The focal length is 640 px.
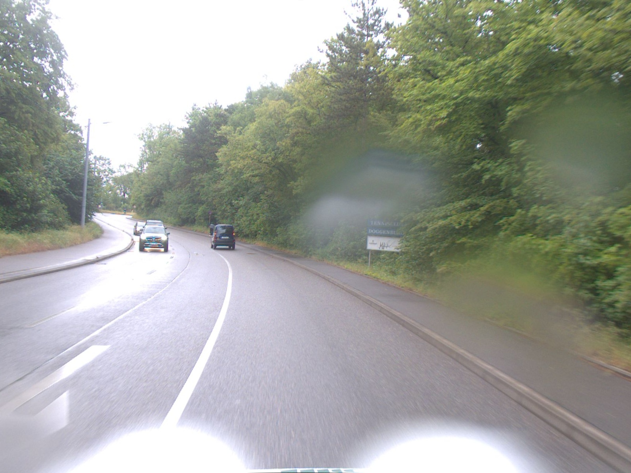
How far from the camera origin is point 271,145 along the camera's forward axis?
41728mm

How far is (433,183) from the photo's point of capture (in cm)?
2266

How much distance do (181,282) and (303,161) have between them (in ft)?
68.7

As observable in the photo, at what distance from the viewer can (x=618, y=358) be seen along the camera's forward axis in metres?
7.40

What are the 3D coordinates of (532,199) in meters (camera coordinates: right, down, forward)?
(4.29, -0.70, 12.72)

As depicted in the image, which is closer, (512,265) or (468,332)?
(468,332)

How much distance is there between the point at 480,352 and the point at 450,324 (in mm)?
2463

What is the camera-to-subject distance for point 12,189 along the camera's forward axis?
104 ft

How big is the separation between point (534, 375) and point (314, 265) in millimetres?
22222

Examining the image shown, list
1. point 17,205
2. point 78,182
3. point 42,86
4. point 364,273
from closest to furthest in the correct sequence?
point 364,273 → point 17,205 → point 42,86 → point 78,182

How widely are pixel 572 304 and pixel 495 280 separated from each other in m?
3.45

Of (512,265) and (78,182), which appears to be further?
(78,182)

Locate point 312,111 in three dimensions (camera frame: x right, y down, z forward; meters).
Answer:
(-0.20, -6.94, 37.00)

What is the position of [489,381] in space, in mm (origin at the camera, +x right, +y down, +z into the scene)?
(1876, 1495, 6935)

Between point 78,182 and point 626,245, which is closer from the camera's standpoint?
point 626,245

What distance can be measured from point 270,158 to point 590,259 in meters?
32.0

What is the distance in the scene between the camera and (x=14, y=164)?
33613 millimetres

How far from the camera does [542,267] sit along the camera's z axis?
10779mm

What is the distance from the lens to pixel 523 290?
445 inches

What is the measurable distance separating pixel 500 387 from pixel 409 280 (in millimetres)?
11817

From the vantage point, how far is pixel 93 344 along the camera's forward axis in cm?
876

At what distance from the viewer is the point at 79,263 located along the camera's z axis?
2627cm

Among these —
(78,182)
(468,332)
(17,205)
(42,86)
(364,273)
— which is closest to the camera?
(468,332)
